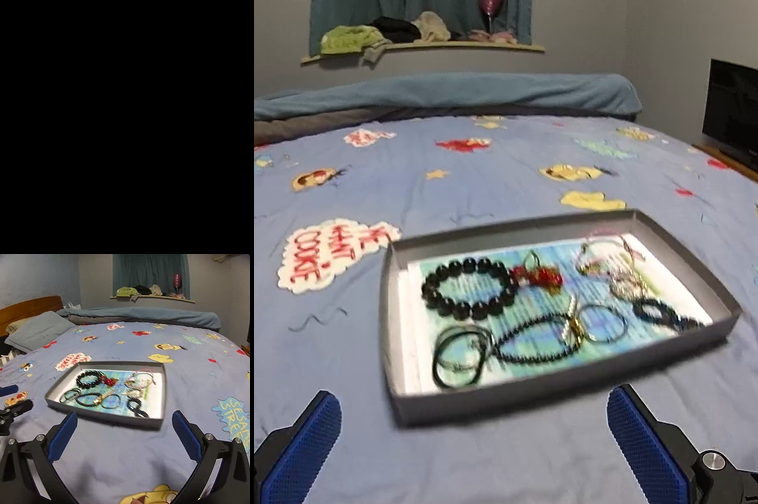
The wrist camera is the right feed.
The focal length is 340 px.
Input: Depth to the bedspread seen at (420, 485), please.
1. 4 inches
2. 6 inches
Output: 2. 6 inches
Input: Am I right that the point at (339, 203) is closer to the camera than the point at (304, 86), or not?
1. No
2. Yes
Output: 2. Yes
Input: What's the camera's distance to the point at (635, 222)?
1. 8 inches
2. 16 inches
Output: 2. 16 inches
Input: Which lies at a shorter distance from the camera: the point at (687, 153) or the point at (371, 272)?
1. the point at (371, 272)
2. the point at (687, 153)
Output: 1. the point at (371, 272)
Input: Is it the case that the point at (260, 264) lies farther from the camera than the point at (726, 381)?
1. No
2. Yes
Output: 2. Yes
